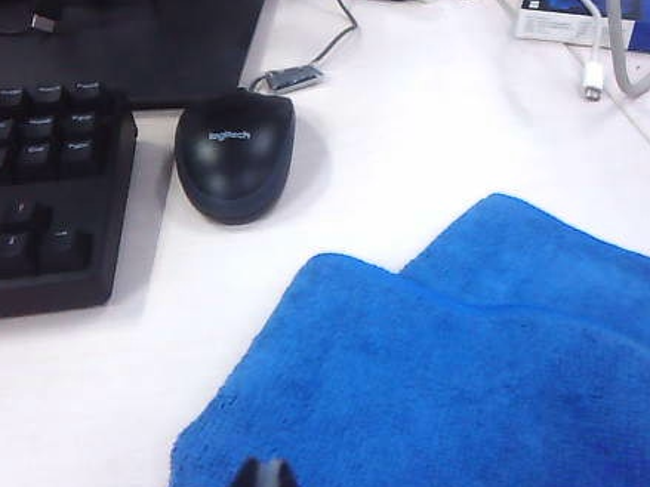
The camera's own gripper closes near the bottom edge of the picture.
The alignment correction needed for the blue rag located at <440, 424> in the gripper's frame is 4.3 cm to the right and 8.9 cm down.
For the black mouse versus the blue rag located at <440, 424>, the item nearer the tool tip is the blue rag.
